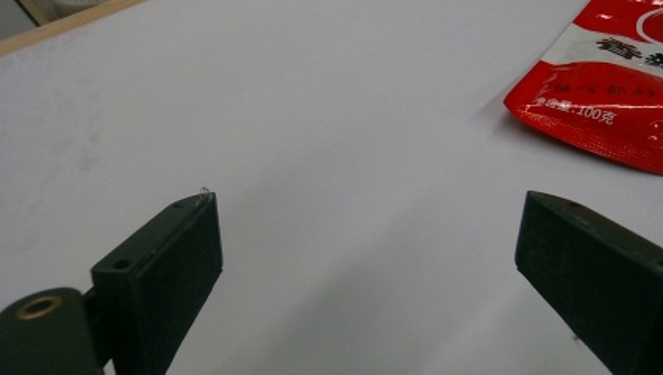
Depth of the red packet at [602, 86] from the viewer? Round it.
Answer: It's 18 centimetres away.
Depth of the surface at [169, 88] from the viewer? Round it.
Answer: It's 24 centimetres away.
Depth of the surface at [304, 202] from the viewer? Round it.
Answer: It's 18 centimetres away.
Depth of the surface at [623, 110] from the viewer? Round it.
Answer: It's 16 centimetres away.
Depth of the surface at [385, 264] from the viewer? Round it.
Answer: It's 15 centimetres away.
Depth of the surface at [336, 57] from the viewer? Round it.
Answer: It's 25 centimetres away.
